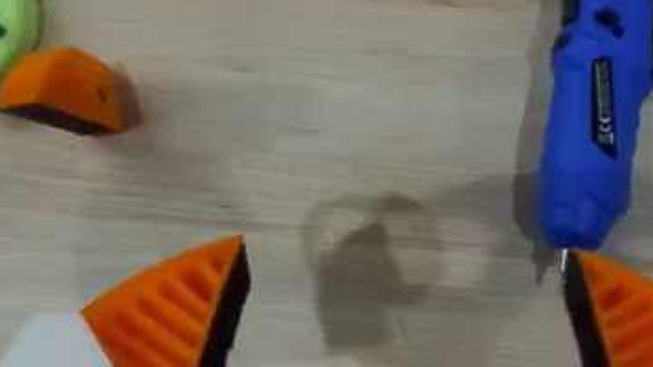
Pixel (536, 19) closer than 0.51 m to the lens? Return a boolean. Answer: true
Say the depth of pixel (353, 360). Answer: roughly 0.375 m
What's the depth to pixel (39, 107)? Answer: roughly 0.323 m
